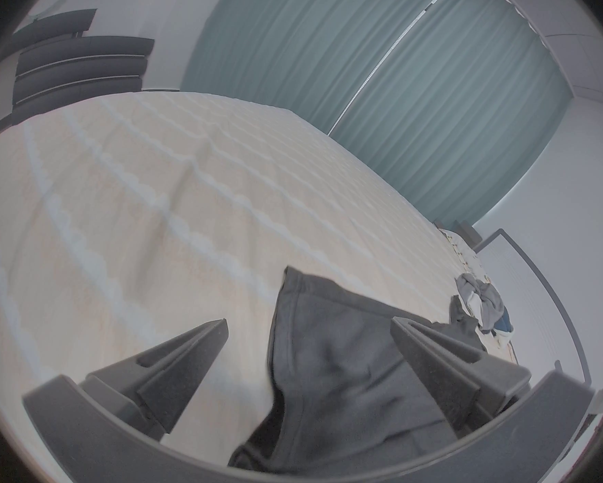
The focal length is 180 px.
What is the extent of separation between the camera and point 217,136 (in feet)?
0.907

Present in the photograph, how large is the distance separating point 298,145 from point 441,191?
157.0 cm

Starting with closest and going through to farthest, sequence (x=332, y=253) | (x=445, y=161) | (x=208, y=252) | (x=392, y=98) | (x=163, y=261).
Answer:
(x=163, y=261) → (x=208, y=252) → (x=332, y=253) → (x=392, y=98) → (x=445, y=161)

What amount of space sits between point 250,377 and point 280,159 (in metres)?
0.355

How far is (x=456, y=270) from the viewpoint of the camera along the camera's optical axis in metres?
0.668

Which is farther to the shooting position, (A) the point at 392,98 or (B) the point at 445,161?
(B) the point at 445,161

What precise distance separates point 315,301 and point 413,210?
1073 millimetres

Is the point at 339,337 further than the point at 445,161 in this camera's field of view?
No

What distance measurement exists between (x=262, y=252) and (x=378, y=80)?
158.1cm

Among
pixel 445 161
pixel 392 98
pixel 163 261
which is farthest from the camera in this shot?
pixel 445 161

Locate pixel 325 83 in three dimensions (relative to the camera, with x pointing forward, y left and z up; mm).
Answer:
(1084, -178, 1228)

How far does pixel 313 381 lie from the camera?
0.110m

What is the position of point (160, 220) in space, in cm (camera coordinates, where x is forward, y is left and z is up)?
(12.8, 12.1, 1.7)

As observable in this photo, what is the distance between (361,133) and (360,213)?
48.79 inches

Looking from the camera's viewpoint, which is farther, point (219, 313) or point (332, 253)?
point (332, 253)

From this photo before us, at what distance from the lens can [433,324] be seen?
24.5cm

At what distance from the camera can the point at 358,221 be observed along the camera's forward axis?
1.151ft

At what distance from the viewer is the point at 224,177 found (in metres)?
0.213

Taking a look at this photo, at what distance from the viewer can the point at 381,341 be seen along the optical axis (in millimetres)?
167

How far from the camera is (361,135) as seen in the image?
1.262 meters

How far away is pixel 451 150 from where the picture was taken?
1.094 meters

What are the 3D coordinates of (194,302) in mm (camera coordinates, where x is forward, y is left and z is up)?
(111, 76, -43)

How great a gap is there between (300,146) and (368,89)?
1.146 meters
